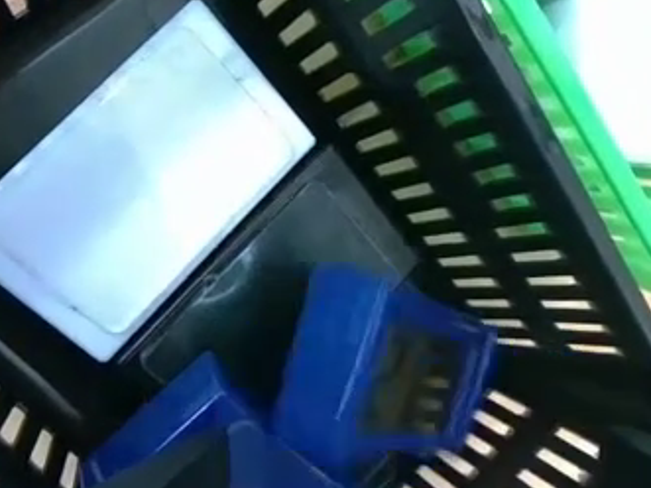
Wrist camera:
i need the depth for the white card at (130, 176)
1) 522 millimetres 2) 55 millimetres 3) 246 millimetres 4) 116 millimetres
4
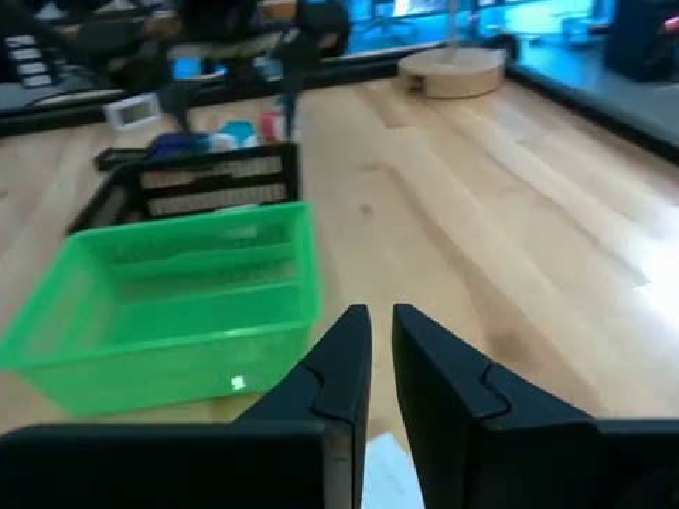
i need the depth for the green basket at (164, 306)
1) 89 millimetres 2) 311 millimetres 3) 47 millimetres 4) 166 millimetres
2
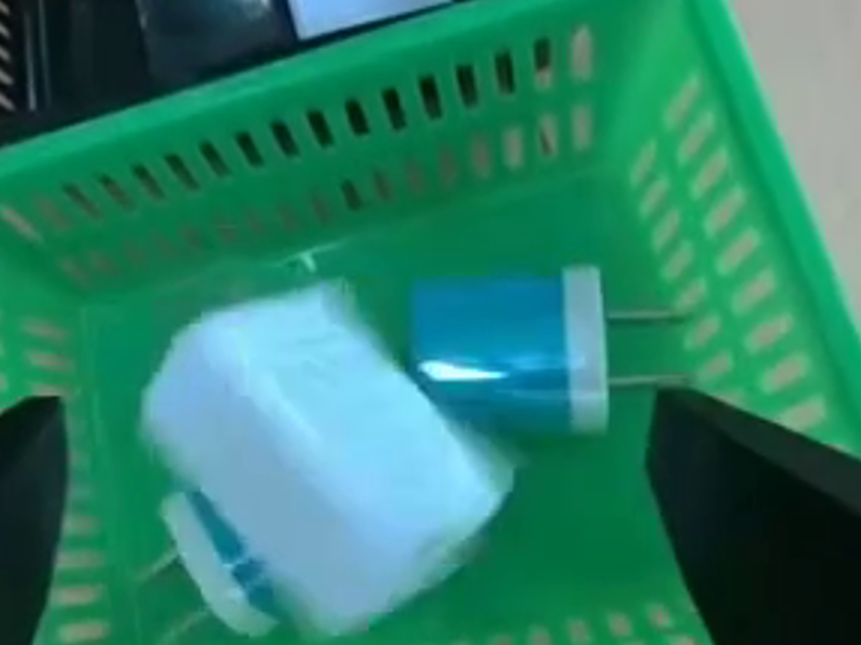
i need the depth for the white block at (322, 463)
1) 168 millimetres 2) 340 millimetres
1
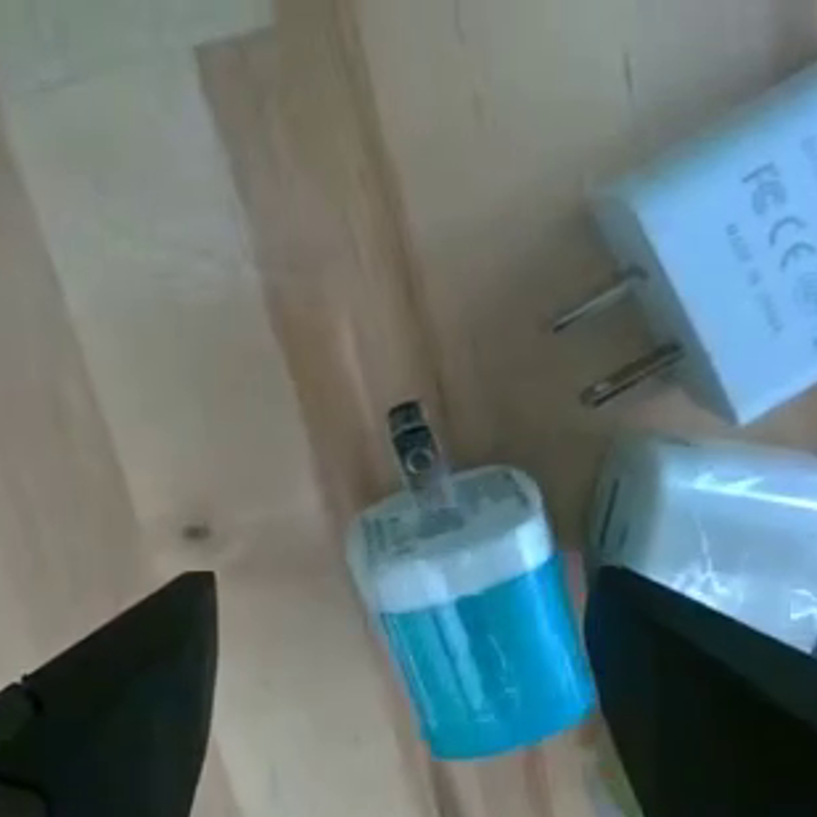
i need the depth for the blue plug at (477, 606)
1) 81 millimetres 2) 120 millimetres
2
